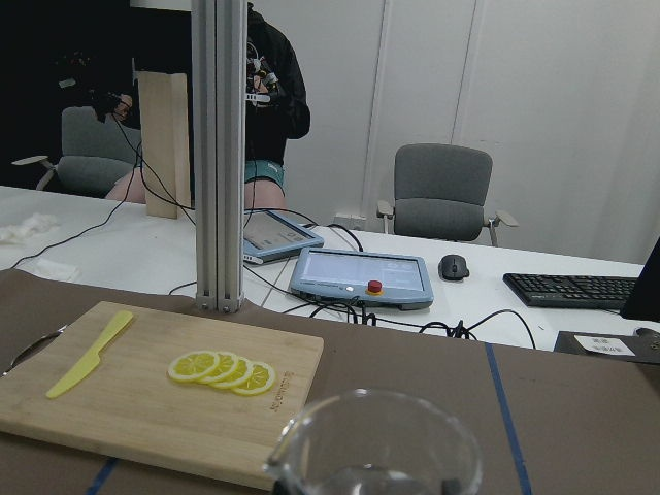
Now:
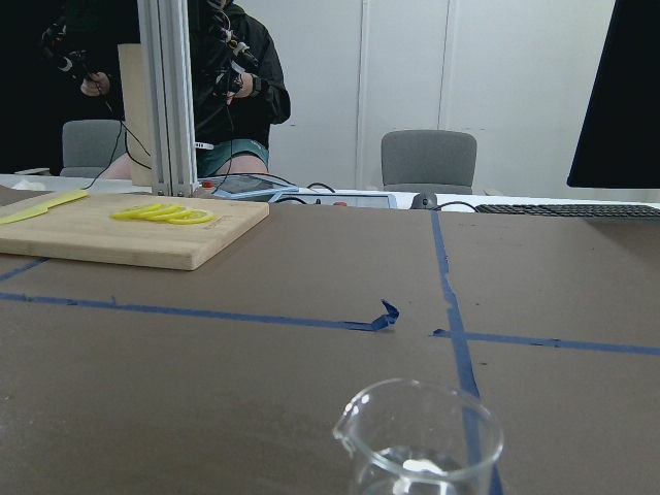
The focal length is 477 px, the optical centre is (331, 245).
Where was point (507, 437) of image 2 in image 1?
out of view
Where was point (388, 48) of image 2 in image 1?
[407, 52]
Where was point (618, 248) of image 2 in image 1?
out of view
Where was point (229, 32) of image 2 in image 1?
[257, 64]
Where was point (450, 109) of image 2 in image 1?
[466, 119]
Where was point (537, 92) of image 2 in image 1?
[556, 109]
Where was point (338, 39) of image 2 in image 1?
[356, 38]
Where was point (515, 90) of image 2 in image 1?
[534, 105]
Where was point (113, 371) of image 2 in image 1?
out of view
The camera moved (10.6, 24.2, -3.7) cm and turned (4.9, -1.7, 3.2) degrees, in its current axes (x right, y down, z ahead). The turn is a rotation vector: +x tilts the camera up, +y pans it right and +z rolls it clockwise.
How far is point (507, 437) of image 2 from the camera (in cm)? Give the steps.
Match in image 1: out of view, so can't triangulate
Estimated depth ≈ 24.1 cm
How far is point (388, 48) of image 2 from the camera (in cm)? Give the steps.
Match in image 1: (407, 52)
Lens distortion: small
Corrected for the turn = (407, 52) rotated by (-4.9, 1.7, -3.2) degrees = (410, 93)
Disparity in y = 93 - 48 = 45 px
Pixels from centre = 93 - 245 = -152 px
Depth = (focal length · move down - pixels from centre · move ahead) / disparity = (477 · 24.2 - (-152) · (-3.7)) / 45 = (11543.4 - 562.4) / 45 = 10981 / 45 = 244.0 cm
